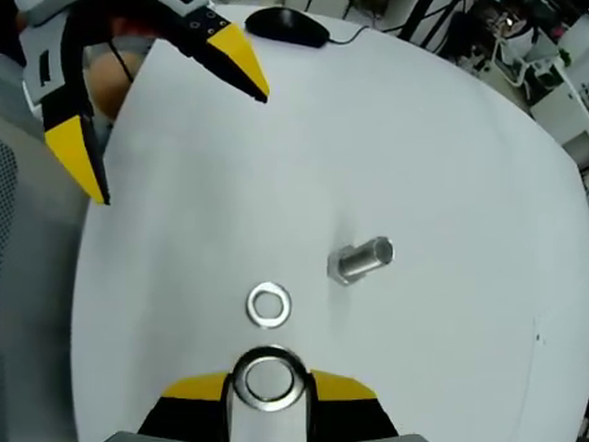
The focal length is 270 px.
Query: How far back from the lens is point (427, 429)?
A: 11.6 centimeters
B: 33.1 centimeters
C: 19.6 centimeters
D: 6.9 centimeters
Result: C
Query: How far is point (409, 106) located from point (479, 211)?
A: 15.8 centimeters
B: 7.9 centimeters
C: 62.8 centimeters
D: 31.5 centimeters
Result: A
Query: Estimate how far from the lens point (458, 364) is.
A: 22.4 centimeters
B: 40.5 centimeters
Result: A
Query: How much distance separates the camera from point (230, 129)?
A: 43.7 centimeters
B: 24.7 centimeters
C: 13.9 centimeters
D: 77.3 centimeters
Result: B
Query: From where this photo was taken, how far away is point (75, 294)?
A: 17.0 centimeters
B: 36.8 centimeters
C: 79.3 centimeters
Result: A
